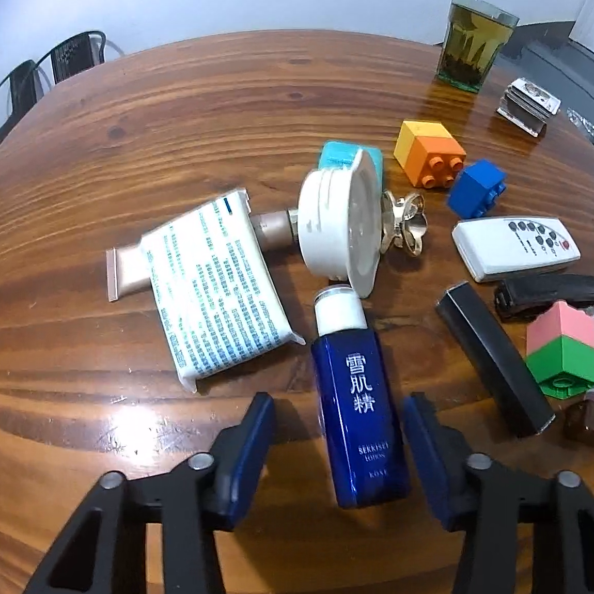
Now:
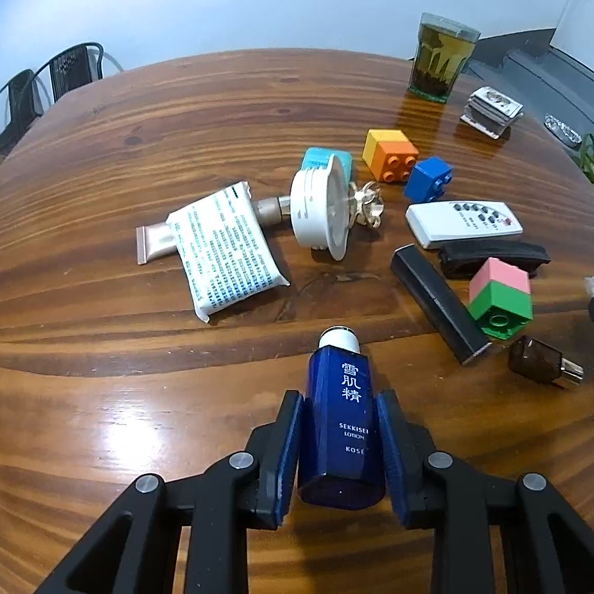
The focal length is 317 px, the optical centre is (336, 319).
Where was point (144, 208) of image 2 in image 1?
[123, 221]
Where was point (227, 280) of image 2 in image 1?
[218, 340]
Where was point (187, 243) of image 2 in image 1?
[162, 282]
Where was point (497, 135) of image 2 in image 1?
[536, 132]
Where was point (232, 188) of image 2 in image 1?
[225, 200]
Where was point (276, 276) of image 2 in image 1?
[285, 333]
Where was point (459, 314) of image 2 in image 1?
[523, 381]
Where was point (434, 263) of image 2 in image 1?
[489, 303]
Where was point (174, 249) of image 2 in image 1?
[150, 284]
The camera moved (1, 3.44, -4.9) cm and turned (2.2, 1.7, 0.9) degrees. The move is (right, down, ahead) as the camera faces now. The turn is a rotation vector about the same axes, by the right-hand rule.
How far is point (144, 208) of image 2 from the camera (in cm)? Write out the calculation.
In image 1: (123, 221)
Lens distortion: too large to triangulate
Estimated depth ≈ 20.8 cm
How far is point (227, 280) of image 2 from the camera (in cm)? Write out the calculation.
In image 1: (218, 340)
Lens distortion: small
Corrected for the turn = (218, 340) rotated by (-2.2, -1.7, -0.9) degrees = (207, 355)
Disparity in y = 355 - 280 = 75 px
Pixels from centre = 355 - 319 = 36 px
Depth = (focal length × move down - pixels from centre × move ahead) / disparity = (317 × 3.44 - 36 × (-4.9)) / 75 = (1090.48 - (-176.4)) / 75 = 1266.88 / 75 = 16.9 cm
